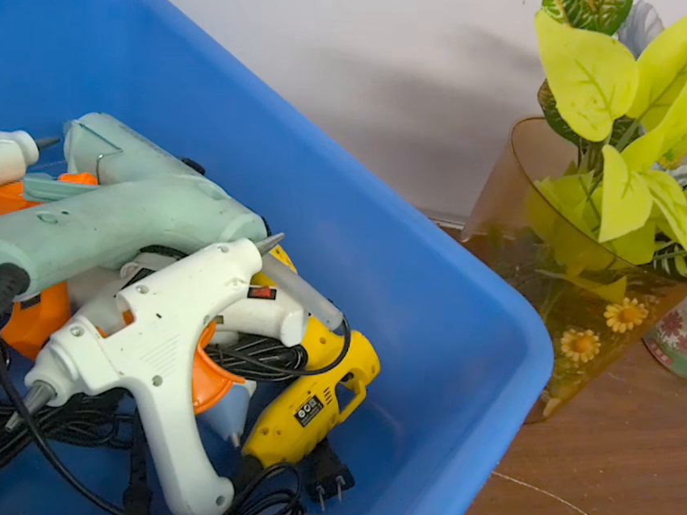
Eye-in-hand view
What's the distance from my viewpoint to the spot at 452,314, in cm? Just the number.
32.1
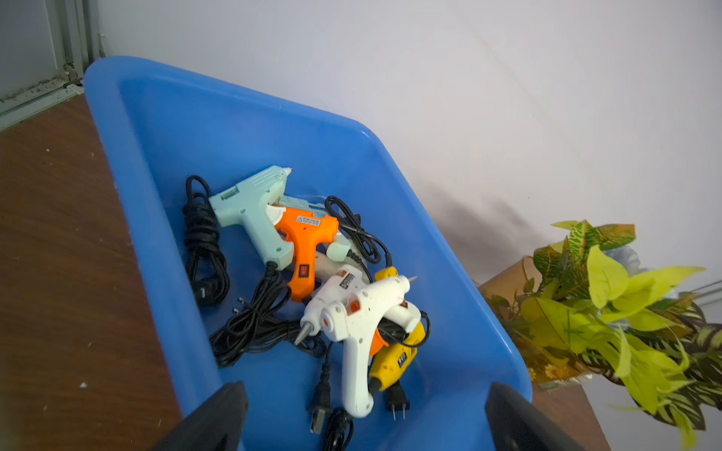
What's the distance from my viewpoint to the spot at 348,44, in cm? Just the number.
31.6
